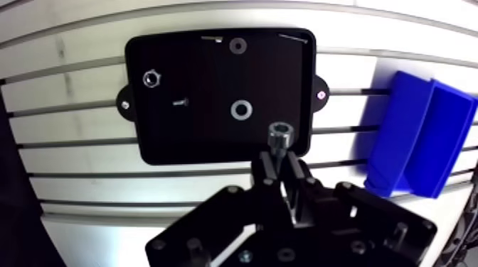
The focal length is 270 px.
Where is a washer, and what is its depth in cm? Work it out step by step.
Position in the image: (242, 110)
Opposite edges: (230, 110), (252, 110)
Span in the image = 252 - 230 = 22 px
Actual span ≈ 2.5 cm
Depth = focal length * actual span / span in the image = 270 * 2.5 / 22 = 30.7 cm
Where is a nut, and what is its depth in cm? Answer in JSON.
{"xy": [151, 77], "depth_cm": 28.0}
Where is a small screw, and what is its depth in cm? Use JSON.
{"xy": [181, 103], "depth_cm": 29.3}
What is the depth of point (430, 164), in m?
0.309
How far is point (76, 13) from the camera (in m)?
0.252
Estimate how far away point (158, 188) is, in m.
0.351
